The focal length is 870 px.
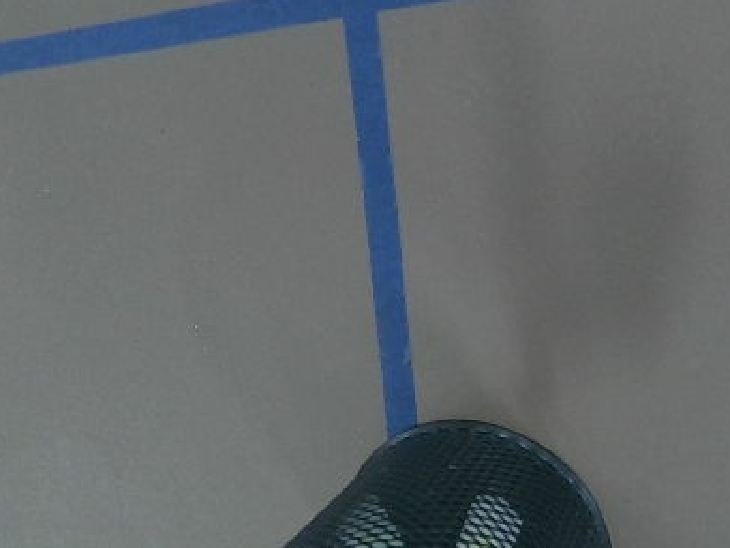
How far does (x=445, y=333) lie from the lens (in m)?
0.25

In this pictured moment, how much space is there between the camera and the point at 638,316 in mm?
228

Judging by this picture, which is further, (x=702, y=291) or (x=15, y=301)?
(x=15, y=301)

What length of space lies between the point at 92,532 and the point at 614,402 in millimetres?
190

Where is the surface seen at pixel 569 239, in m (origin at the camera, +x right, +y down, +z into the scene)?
(0.055, -0.009, 0.233)

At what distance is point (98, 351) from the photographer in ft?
0.98

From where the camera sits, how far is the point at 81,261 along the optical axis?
0.29 m

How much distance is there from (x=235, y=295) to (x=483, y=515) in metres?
0.11

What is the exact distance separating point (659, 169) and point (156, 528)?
203mm

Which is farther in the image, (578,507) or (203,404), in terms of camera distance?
(203,404)

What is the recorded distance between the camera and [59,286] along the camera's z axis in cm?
30.0

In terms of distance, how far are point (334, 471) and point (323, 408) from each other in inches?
0.81

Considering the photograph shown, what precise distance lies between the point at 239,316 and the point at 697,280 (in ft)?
0.45

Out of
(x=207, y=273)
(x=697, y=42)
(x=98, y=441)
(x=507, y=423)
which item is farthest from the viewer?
(x=98, y=441)

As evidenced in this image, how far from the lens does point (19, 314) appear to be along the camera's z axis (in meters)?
0.31

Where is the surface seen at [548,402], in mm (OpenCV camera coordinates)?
(52, 36, 241)

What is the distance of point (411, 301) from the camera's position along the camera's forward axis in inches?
9.94

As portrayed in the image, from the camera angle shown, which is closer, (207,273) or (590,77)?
(590,77)

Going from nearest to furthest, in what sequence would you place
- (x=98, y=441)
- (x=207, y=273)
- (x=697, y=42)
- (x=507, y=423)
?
(x=697, y=42)
(x=507, y=423)
(x=207, y=273)
(x=98, y=441)

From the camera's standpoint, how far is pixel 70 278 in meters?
0.30

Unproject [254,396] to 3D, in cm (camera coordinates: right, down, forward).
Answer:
(-3.5, 3.9, 27.8)

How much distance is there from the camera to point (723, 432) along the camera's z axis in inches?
8.84

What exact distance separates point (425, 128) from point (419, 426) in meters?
0.09
